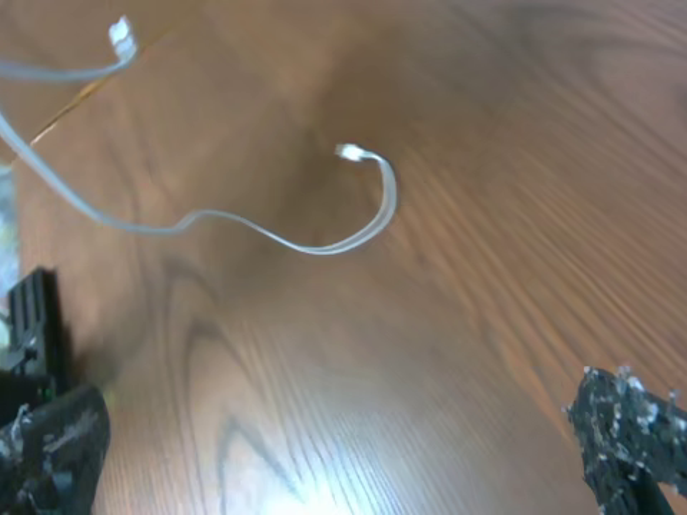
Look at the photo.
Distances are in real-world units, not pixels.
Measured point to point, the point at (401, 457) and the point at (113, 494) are 28.1 cm apart.
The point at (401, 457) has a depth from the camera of 34.1 cm.
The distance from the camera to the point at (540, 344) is 33.9 cm.
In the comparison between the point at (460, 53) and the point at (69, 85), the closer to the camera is the point at (460, 53).
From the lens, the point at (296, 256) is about 46.4 cm away.
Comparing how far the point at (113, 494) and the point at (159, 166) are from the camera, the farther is the point at (159, 166).
